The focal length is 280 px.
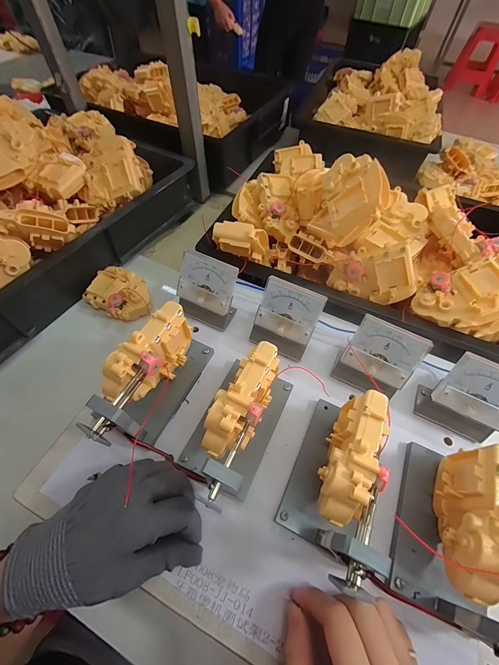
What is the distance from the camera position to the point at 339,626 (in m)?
0.18

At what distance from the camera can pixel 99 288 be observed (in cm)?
41.6

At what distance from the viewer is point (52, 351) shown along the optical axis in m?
0.41

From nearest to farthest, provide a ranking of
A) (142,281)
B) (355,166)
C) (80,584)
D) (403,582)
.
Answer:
1. (80,584)
2. (403,582)
3. (355,166)
4. (142,281)

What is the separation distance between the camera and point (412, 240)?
14.11 inches

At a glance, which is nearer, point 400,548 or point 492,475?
point 492,475

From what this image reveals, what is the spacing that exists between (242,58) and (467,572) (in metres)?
2.87

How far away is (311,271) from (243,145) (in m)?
0.36

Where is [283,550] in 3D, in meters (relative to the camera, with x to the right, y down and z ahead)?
(0.028, 0.180, 0.233)

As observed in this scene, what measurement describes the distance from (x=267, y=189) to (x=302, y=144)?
164 mm

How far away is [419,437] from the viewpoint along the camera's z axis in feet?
0.94

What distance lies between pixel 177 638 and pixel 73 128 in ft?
2.44

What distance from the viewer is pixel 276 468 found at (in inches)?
10.47

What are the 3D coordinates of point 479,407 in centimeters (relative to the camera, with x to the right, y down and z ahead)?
(21.5, 7.0, 26.4)

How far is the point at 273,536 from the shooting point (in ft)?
0.78

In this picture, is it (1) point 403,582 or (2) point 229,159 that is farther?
(2) point 229,159

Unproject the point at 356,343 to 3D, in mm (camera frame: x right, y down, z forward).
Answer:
(108, 11, 286)

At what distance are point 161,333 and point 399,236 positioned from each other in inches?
12.45

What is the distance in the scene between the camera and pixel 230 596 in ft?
0.71

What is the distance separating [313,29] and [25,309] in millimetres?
2161

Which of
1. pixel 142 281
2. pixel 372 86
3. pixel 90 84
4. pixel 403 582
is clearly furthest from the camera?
pixel 372 86

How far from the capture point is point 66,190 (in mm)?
396
